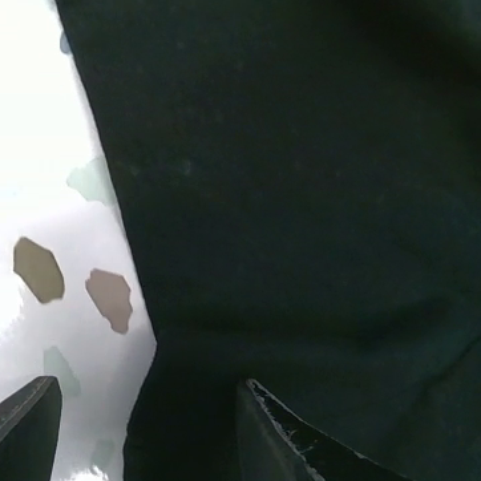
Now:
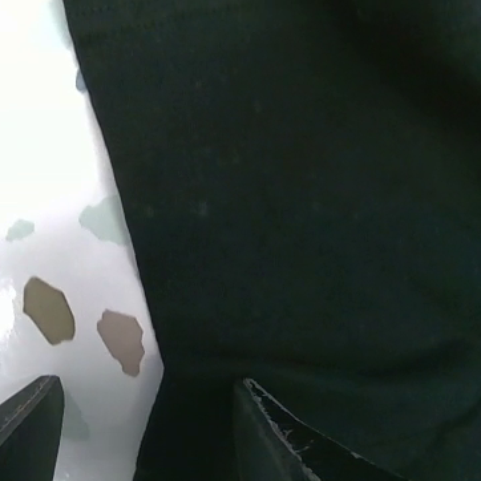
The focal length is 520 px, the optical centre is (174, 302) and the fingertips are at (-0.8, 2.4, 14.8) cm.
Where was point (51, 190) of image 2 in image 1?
[38, 152]
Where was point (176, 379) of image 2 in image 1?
[168, 353]
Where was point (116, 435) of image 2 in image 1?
[106, 391]
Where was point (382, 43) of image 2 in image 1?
out of view
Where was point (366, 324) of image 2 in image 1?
[350, 283]
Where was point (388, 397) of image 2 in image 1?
[374, 356]
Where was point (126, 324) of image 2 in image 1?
[114, 282]
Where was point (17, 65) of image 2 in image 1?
[2, 28]
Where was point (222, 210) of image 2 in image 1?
[206, 169]
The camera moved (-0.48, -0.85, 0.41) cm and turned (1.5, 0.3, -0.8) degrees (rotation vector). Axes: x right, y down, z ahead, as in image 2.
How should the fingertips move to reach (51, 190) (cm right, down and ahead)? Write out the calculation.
Match in image 1: (38, 152)
Lens distortion: small
Without the rotation = (38, 152) rotated by (-1.5, -0.3, 0.8) degrees = (38, 165)
Disparity in y = 165 − 190 = -25 px
Pixels from centre = 165 − 302 = -137 px
Depth = (focal length × move down − pixels from centre × move ahead) / disparity = (520 × (-0.85) − (-137) × 0.41) / (-25) = (-442 − (-56.17)) / (-25) = -385.83 / (-25) = 15.4 cm
Right of the camera = (x − centre x) × depth / focal length = (51 − 174) × 15.4 / 520 = -3.6 cm
Down from the camera = (y − centre y) × depth / focal length = (190 − 302) × 15.4 / 520 = -3.3 cm
From the fingertips = (right, down, depth) − fingertips = (-3.6, -3.3, 15.4) − (-0.8, 2.4, 14.8) = (-2.8, -5.7, 0.6) cm
Would closing now pinch that exact spot? no
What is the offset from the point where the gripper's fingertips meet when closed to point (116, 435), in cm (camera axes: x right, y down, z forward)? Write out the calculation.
Match in image 1: (106, 391)
Lens distortion: small
Without the rotation = (106, 391) rotated by (-1.5, -0.3, 0.8) degrees = (102, 404)
Disparity in y = 404 − 435 = -31 px
Pixels from centre = 404 − 302 = 102 px
Depth = (focal length × move down − pixels from centre × move ahead) / disparity = (520 × (-0.85) − 102 × 0.41) / (-31) = (-442 − 41.82) / (-31) = -483.82 / (-31) = 15.6 cm
Right of the camera = (x − centre x) × depth / focal length = (116 − 174) × 15.6 / 520 = -1.7 cm
Down from the camera = (y − centre y) × depth / focal length = (435 − 302) × 15.6 / 520 = 4.0 cm
From the fingertips = (right, down, depth) − fingertips = (-1.7, 4.0, 15.6) − (-0.8, 2.4, 14.8) = (-0.9, 1.6, 0.8) cm
Would closing now pinch that exact spot? maybe
